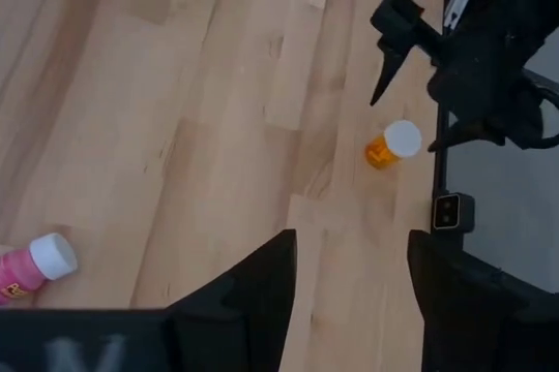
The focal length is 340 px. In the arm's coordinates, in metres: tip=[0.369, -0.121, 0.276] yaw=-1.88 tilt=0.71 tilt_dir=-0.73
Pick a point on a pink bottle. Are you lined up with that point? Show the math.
Pink bottle: pixel (43, 262)
Where the gripper would land if lowered straight down: (248, 275)
Error right in the image ≈ -0.176 m
Error up in the image ≈ 0.007 m
Image right, in the arm's axes = (cos(yaw), sin(yaw)) = (cos(-1.88), sin(-1.88)) = (-0.304, -0.953)
Image up, in the arm's axes = (-sin(yaw), cos(yaw)) = (0.953, -0.304)
Move = error right × image right + error up × image up = -0.176 × (-0.304, -0.953) + 0.007 × (0.953, -0.304) = (0.060, 0.166) m
Target = tip + move = (0.369, -0.121) + (0.060, 0.166) = (0.429, 0.045) m
Length of the move = √(0.060² + 0.166²) = 0.177 m
Lined up (within 0.02 m)? 0.177 ≥ 0.02, so no
